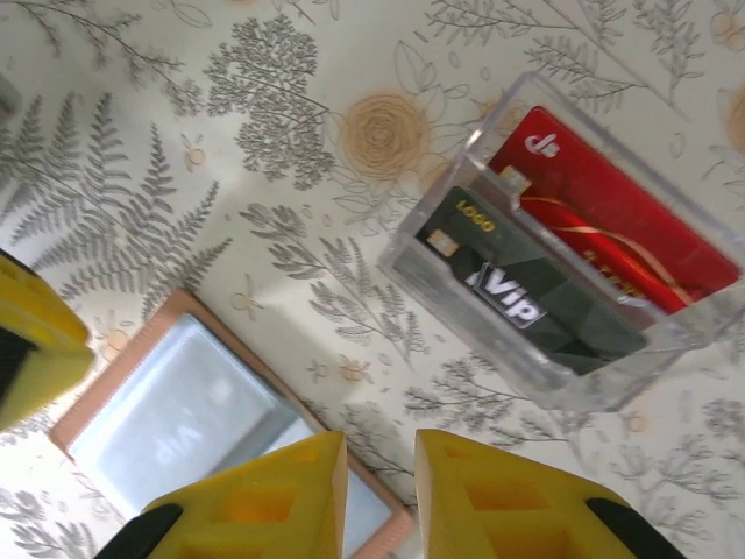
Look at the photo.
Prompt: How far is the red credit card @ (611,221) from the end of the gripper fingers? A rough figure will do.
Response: About 11 centimetres from the red credit card @ (611,221).

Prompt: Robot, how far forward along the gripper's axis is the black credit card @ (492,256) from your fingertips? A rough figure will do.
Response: Something like 9 centimetres.

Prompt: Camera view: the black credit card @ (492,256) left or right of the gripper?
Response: Right, that's it.

